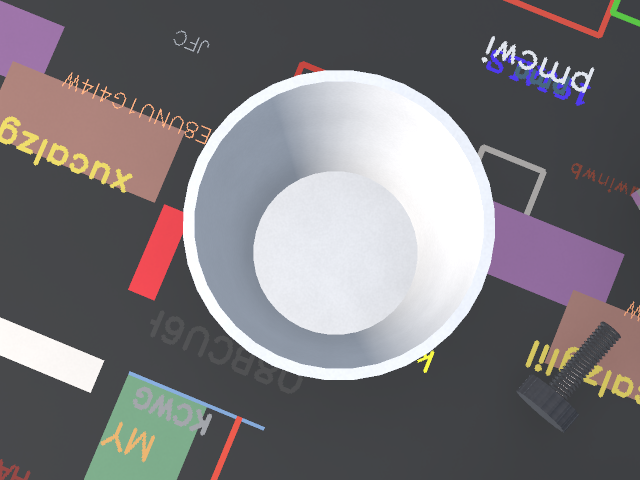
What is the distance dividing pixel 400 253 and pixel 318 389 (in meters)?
0.050

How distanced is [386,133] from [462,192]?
0.033 meters

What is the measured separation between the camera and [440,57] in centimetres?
49.8

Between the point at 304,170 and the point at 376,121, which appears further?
the point at 304,170

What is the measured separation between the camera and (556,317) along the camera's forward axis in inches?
19.28

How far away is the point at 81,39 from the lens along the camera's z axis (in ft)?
1.636

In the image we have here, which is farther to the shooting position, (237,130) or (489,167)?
(489,167)

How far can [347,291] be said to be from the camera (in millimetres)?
486

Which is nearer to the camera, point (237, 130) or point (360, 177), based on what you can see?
point (237, 130)

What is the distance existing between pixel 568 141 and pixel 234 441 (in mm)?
143

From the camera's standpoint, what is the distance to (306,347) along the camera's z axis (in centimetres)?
44.2

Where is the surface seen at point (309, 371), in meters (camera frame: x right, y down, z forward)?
(-0.003, 0.034, 0.405)

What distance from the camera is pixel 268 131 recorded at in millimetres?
435

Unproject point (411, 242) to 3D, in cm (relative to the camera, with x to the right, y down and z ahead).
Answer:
(2.9, 0.1, 48.8)

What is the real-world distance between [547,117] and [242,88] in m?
0.098

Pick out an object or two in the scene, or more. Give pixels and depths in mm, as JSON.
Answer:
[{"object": "bolt", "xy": [567, 379], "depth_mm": 475}]

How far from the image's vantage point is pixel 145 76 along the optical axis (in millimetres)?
498

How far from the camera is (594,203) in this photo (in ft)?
1.619
